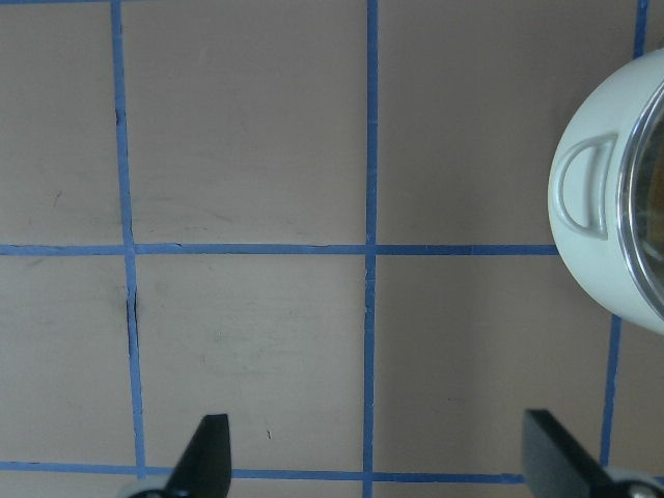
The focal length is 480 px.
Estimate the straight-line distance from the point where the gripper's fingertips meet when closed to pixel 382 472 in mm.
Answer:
379

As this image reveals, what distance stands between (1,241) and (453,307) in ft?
1.499

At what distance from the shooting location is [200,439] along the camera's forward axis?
12.8 cm

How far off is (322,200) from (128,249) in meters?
0.199

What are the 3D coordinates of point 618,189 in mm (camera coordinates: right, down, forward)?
(188, -39, 318)

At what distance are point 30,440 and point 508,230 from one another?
1.775 feet

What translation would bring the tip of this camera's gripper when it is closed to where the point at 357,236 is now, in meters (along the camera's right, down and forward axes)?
(0.008, -0.070, 0.304)

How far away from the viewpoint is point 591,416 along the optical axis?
478 mm

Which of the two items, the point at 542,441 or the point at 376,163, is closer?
the point at 542,441

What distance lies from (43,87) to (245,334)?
1.012 ft

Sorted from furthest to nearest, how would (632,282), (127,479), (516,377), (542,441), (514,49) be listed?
(127,479) > (516,377) > (514,49) > (632,282) > (542,441)

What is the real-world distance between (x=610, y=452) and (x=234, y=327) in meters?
0.399

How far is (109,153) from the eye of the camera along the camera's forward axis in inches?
18.30

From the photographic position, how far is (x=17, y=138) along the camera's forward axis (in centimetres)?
46.7

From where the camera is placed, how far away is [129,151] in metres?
0.464

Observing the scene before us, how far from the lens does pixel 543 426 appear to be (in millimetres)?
132

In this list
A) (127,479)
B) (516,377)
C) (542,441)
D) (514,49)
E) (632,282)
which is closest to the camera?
(542,441)

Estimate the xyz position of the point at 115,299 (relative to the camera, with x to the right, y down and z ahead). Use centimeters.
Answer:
(-22.3, 5.2, 48.4)

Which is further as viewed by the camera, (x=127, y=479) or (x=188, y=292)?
(x=127, y=479)

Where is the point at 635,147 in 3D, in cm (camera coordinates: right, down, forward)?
(19.6, -6.6, 31.4)

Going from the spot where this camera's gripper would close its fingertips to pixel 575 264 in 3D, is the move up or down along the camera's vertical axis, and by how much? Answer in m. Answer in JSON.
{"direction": "up", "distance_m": 0.045}

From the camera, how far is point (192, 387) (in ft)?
1.616

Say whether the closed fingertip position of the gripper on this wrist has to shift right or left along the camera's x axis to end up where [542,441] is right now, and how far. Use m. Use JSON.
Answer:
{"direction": "right", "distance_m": 0.044}

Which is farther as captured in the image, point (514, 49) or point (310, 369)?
point (310, 369)

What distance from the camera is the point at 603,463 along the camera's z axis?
48.4 cm

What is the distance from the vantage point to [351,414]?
1.604ft

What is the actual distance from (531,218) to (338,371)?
0.240 m
